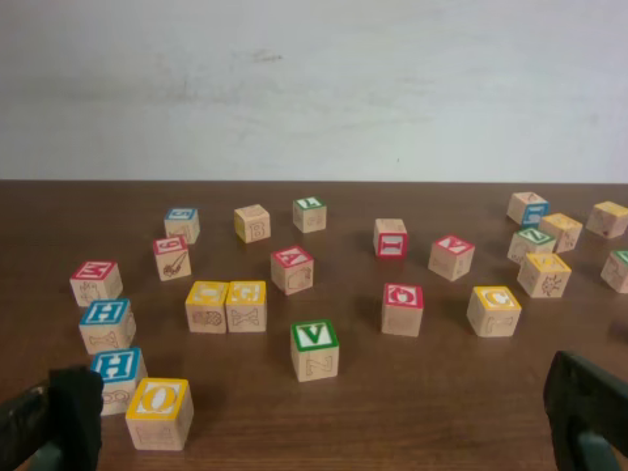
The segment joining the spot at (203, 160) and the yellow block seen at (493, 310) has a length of 0.445 m.
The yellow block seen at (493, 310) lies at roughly 0.340 m from the camera.
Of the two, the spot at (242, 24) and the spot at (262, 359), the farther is the spot at (242, 24).
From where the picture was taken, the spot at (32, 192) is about 0.585 m away.
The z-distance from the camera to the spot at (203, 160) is 0.617 m.
